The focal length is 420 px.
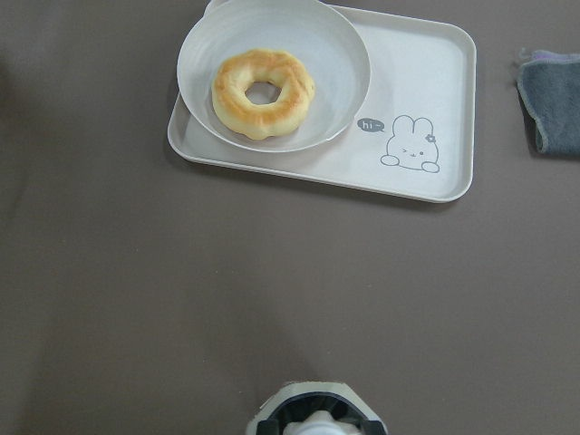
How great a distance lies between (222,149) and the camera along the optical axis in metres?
0.429

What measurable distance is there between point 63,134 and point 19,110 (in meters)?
0.060

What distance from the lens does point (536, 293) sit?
0.390m

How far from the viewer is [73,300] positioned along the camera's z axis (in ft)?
1.238

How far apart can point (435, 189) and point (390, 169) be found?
49 millimetres

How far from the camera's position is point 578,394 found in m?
0.360

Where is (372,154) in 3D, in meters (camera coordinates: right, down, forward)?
(0.084, -0.067, 0.432)

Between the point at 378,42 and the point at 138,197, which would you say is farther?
the point at 378,42

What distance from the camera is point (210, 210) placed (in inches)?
16.11

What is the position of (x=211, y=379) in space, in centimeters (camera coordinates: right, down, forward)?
(-6.7, 13.5, 35.8)

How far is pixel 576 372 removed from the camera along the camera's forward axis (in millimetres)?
366

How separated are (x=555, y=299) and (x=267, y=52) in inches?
14.50

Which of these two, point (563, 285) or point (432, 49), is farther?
point (432, 49)

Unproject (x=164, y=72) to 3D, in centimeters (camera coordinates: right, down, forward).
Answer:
(-13.8, -16.2, 46.3)

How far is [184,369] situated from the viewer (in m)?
0.360

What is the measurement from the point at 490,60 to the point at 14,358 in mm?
565

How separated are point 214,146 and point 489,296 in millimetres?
302

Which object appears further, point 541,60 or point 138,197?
point 541,60

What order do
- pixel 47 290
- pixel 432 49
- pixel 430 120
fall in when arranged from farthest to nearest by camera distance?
pixel 432 49 > pixel 430 120 > pixel 47 290

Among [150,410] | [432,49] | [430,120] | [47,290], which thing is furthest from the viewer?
[432,49]

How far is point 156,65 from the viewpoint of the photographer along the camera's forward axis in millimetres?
465

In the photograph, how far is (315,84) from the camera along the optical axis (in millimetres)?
457

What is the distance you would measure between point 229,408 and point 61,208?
24.6cm
